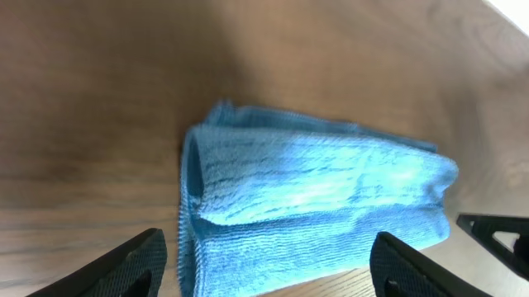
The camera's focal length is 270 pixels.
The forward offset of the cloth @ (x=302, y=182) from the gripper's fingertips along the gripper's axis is 0.08 meters.
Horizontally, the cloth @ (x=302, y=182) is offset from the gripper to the right.
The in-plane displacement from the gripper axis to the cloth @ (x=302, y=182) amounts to 0.02 meters right and 0.03 meters down.
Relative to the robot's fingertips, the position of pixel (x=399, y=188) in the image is higher.
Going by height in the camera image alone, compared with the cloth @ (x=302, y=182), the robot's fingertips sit lower.
